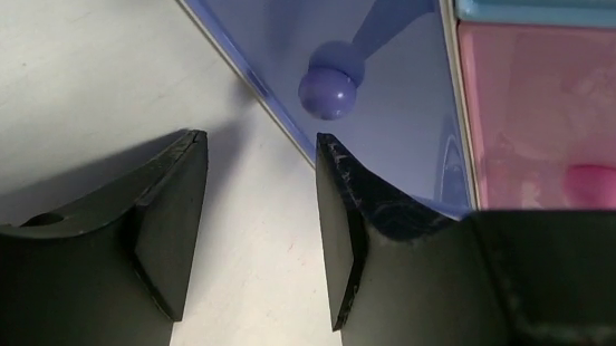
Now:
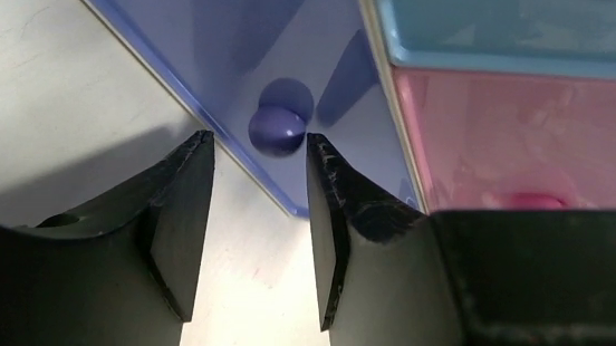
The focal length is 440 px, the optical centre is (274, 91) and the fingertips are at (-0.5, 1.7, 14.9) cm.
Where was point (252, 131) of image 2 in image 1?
[302, 93]
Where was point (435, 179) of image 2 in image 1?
[488, 148]
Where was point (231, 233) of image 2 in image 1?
[269, 204]
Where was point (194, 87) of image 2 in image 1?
[244, 47]
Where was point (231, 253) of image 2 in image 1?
[267, 226]
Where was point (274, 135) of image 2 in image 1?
[324, 97]
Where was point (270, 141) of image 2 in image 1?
[320, 103]
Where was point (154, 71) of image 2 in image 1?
[206, 30]
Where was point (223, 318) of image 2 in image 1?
[257, 289]
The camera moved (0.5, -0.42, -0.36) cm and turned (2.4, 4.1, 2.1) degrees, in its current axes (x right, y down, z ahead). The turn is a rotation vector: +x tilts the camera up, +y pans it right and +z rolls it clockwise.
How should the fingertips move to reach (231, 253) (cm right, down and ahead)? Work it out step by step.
Same point in image 1: (267, 226)
Lens distortion: small
Without the rotation = (267, 226) rotated by (-2.4, -4.1, -2.1) degrees = (240, 248)
Disparity in x = 240 - 231 = 9 px, too small to triangulate
Estimated depth ≈ 20.1 cm
Right of the camera = (x - centre x) * depth / focal length = (231 - 274) * 20.1 / 440 = -2.0 cm
Down from the camera = (y - centre y) * depth / focal length = (253 - 91) * 20.1 / 440 = 7.4 cm
Offset = (right, down, depth) - fingertips = (-2.0, 7.4, 20.1) - (-0.5, 1.7, 14.9) = (-1.5, 5.7, 5.2) cm
Would closing now pinch that exact spot? no
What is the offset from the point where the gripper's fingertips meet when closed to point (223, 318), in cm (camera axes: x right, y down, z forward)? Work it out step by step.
Same point in image 1: (257, 289)
Lens distortion: small
Without the rotation = (257, 289) rotated by (-2.4, -4.1, -2.1) degrees = (232, 314)
Disparity in x = 232 - 223 = 9 px, too small to triangulate
Estimated depth ≈ 19.9 cm
Right of the camera = (x - centre x) * depth / focal length = (223 - 274) * 19.9 / 440 = -2.3 cm
Down from the camera = (y - centre y) * depth / focal length = (318 - 91) * 19.9 / 440 = 10.3 cm
Offset = (right, down, depth) - fingertips = (-2.3, 10.3, 19.9) - (-0.5, 1.7, 14.9) = (-1.8, 8.6, 5.0) cm
Would closing now pinch that exact spot? no
